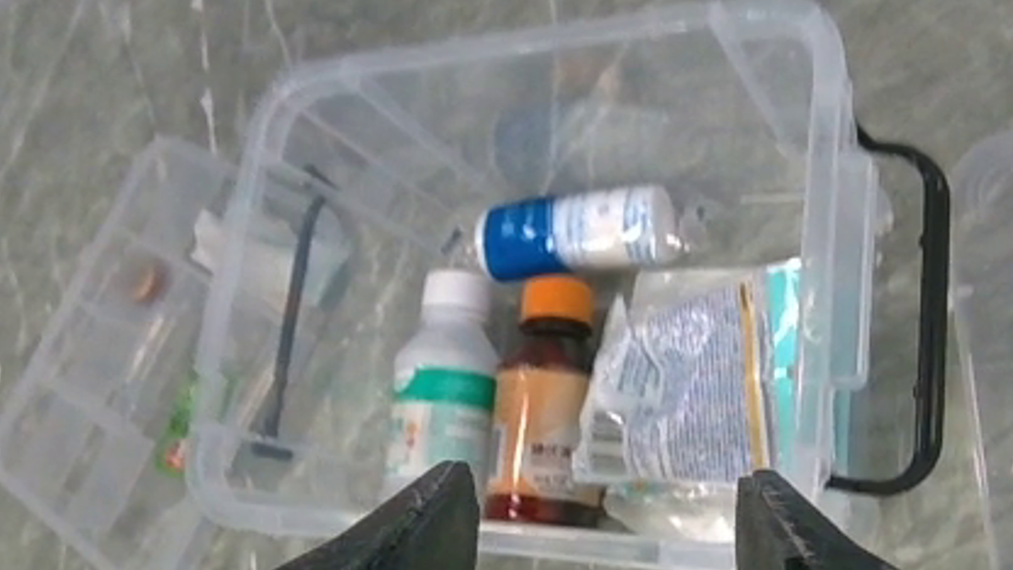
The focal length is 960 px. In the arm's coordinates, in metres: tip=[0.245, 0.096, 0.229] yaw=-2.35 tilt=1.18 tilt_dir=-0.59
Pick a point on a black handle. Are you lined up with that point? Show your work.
Black handle: at (933, 186)
Where the gripper would land, going straight down: (884, 563)
Error right in the image ~ 0.035 m
Error up in the image ~ 0.110 m
Image right, in the arm's axes = (cos(yaw), sin(yaw)) = (cos(-2.35), sin(-2.35)) = (-0.703, -0.711)
Image up, in the arm's axes = (-sin(yaw), cos(yaw)) = (0.711, -0.703)
Move = error right * image right + error up * image up = 0.035 * (-0.703, -0.711) + 0.110 * (0.711, -0.703) = (0.054, -0.102) m
Target = tip + move = (0.245, 0.096) + (0.054, -0.102) = (0.299, -0.006) m
Length of the move = sqrt(0.054**2 + (-0.102)**2) = 0.115 m
Lined up (within 0.02 m)? 0.115 >= 0.02, so no
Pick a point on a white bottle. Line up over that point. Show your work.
White bottle: at (446, 366)
Where the gripper would land, going straight down: (884, 563)
Error right in the image ~ -0.159 m
Error up in the image ~ 0.079 m
Image right, in the arm's axes = (cos(yaw), sin(yaw)) = (cos(-2.35), sin(-2.35)) = (-0.703, -0.711)
Image up, in the arm's axes = (-sin(yaw), cos(yaw)) = (0.711, -0.703)
Move = error right * image right + error up * image up = -0.159 * (-0.703, -0.711) + 0.079 * (0.711, -0.703) = (0.168, 0.058) m
Target = tip + move = (0.245, 0.096) + (0.168, 0.058) = (0.413, 0.154) m
Length of the move = sqrt(0.168**2 + 0.058**2) = 0.178 m
Lined up before moving (within 0.02 m)? 0.178 >= 0.02, so no
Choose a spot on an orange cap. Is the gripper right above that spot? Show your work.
Orange cap: at (556, 295)
Where the gripper would land, going straight down: (884, 563)
Error right in the image ~ -0.115 m
Error up in the image ~ 0.105 m
Image right, in the arm's axes = (cos(yaw), sin(yaw)) = (cos(-2.35), sin(-2.35)) = (-0.703, -0.711)
Image up, in the arm's axes = (-sin(yaw), cos(yaw)) = (0.711, -0.703)
Move = error right * image right + error up * image up = -0.115 * (-0.703, -0.711) + 0.105 * (0.711, -0.703) = (0.155, 0.008) m
Target = tip + move = (0.245, 0.096) + (0.155, 0.008) = (0.400, 0.104) m
Length of the move = sqrt(0.155**2 + 0.008**2) = 0.155 m
Lined up (within 0.02 m)? 0.155 >= 0.02, so no
